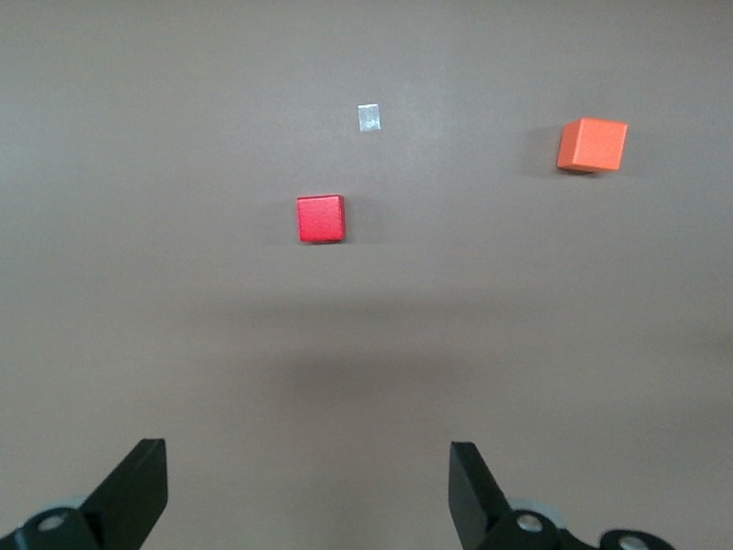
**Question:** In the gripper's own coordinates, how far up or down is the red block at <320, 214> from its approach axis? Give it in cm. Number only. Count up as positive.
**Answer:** 9.1

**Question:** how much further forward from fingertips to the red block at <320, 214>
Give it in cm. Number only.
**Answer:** 37.6

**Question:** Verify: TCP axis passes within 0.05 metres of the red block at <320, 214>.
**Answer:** no

